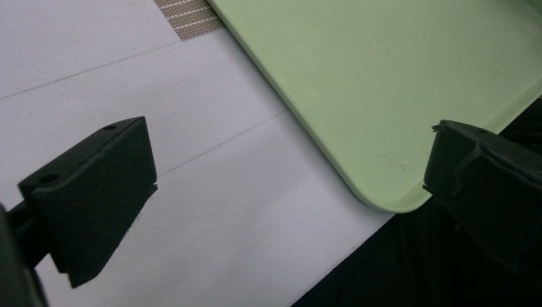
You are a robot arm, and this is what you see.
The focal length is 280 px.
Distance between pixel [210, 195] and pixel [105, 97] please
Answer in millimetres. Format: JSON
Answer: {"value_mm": 97}
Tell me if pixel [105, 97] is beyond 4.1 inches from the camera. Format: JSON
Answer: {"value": true}
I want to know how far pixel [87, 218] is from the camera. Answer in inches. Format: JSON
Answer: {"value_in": 2.4}
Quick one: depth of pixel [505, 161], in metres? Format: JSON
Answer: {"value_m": 0.062}
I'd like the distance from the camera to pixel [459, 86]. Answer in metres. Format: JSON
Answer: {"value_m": 0.262}
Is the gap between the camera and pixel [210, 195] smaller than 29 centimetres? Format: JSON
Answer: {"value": true}
